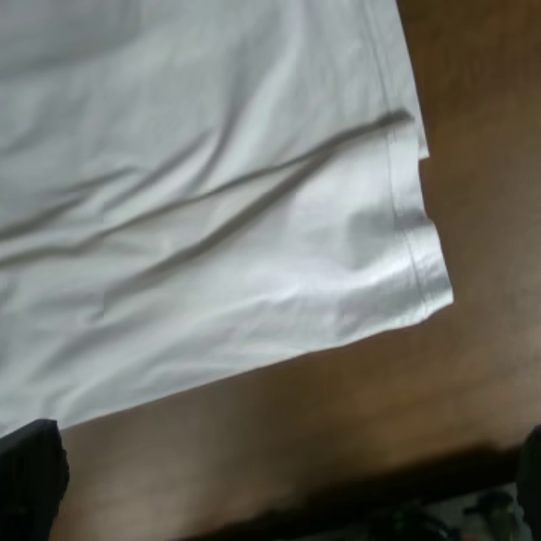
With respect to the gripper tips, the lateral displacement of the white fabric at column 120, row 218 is 13.1 cm to the left.
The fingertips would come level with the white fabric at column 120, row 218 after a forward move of 27.8 cm.
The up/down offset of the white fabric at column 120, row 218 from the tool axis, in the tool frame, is 4.7 cm down.
